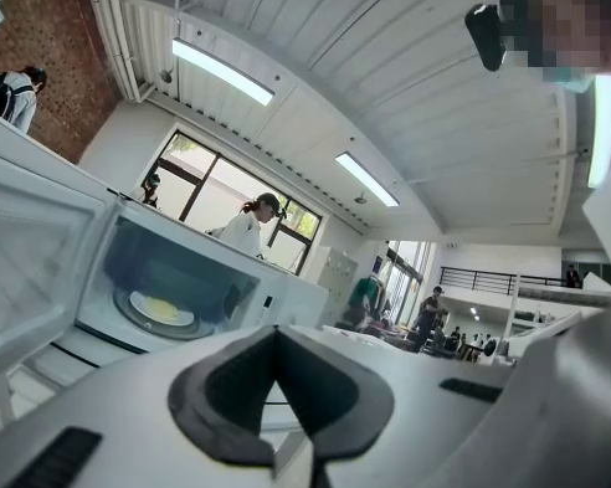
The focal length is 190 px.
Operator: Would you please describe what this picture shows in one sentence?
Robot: A gripper with black fingers is in front of an open white microwave with a plate inside, in a bright, high-ceilinged room with several people in the background.
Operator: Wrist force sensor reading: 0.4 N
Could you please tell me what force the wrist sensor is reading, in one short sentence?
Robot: The wrist force sensor reads 0.4 N.
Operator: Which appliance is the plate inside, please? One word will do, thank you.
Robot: Microwave
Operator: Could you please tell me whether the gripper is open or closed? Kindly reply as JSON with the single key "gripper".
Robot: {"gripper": "closed"}
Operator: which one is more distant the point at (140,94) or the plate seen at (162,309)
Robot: the point at (140,94)
